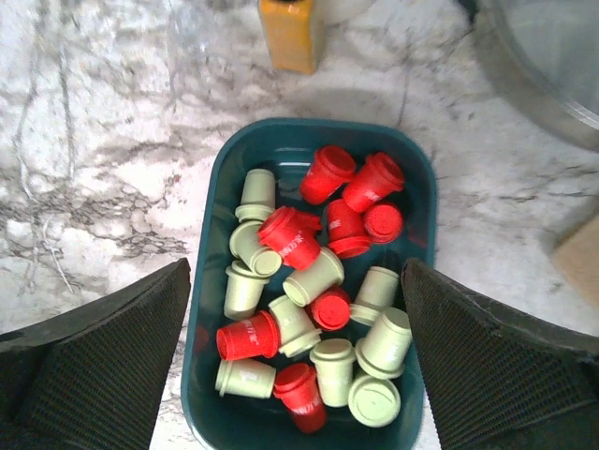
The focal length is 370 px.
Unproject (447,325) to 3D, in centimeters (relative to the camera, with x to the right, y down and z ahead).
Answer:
(4.1, 2.8, 10.4)

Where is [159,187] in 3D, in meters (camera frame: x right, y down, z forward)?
(-0.133, -0.037, 0.343)

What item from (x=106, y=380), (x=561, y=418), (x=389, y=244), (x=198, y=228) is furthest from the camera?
(x=198, y=228)

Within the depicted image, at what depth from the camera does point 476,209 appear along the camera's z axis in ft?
1.045

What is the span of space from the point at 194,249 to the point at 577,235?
32.0 centimetres

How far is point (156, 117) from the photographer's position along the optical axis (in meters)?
0.354

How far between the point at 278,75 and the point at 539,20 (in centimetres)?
25.0

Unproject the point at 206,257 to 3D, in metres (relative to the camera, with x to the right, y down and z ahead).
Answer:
(-0.068, 0.022, 0.264)

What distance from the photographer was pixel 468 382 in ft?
0.299

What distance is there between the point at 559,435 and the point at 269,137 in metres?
0.259

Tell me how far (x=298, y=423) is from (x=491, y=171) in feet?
0.872

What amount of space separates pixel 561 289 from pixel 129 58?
0.452m

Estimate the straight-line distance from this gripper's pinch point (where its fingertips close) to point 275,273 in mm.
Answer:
170

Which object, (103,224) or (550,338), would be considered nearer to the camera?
(550,338)

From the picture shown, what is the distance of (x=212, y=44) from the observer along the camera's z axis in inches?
14.12

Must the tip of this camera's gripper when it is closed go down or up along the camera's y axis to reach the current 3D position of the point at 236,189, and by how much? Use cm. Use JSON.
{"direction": "up", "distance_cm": 4.9}

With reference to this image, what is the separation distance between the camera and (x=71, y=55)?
0.371 metres

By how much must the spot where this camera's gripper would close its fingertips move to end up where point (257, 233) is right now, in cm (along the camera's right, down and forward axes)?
(-2.6, -1.3, 12.1)

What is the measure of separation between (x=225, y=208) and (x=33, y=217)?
0.673ft

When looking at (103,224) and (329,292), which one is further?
(103,224)

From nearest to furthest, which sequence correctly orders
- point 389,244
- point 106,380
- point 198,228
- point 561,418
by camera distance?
point 561,418 → point 106,380 → point 389,244 → point 198,228

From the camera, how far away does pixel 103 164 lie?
35.1 cm

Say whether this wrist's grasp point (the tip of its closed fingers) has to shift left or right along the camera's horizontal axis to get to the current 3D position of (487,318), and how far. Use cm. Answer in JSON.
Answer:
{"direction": "right", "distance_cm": 5.0}

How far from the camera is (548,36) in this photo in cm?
33.9

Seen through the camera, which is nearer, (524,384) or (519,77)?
(524,384)

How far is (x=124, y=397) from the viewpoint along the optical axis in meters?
0.095

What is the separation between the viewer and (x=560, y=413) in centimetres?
6.1
